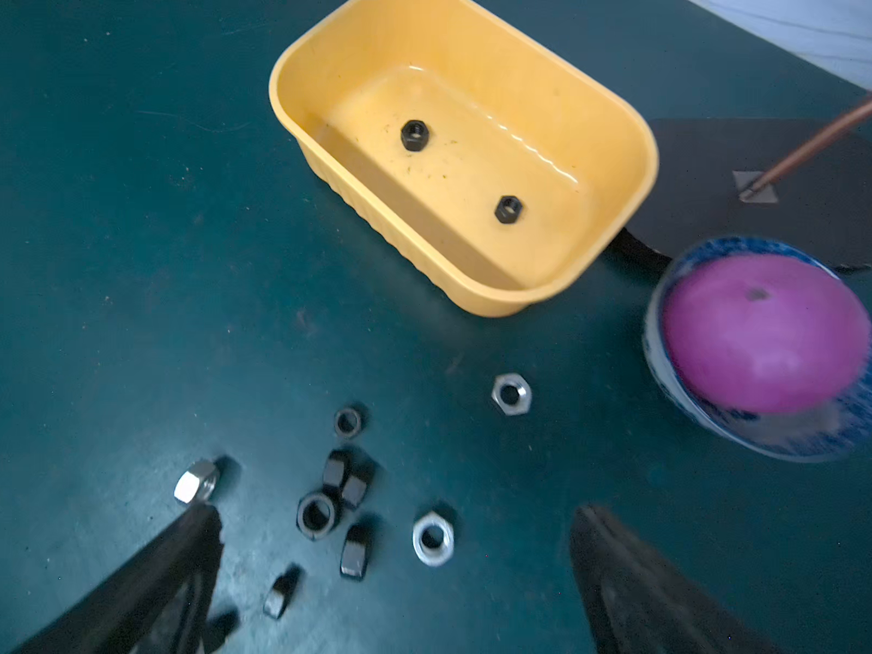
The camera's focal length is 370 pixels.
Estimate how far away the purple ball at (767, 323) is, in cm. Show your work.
Real size: about 7.7 cm
Edge pixels: (767, 255), (767, 412)
Apparent size = 412 - 255 = 157 px
Distance from the camera = focal length * real size / apparent size = 370 * 7.7 / 157 = 18.1 cm
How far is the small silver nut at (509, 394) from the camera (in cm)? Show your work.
Real size: about 2.6 cm
Edge pixels: (491, 396), (531, 392)
Apparent size = sqrt((531 - 491)^2 + (396 - 392)^2) = 40 px
Distance from the camera = focal length * real size / apparent size = 370 * 2.6 / 40 = 24.1 cm
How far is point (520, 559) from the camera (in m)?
0.222
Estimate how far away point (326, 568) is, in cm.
22.3
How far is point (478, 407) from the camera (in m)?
0.252
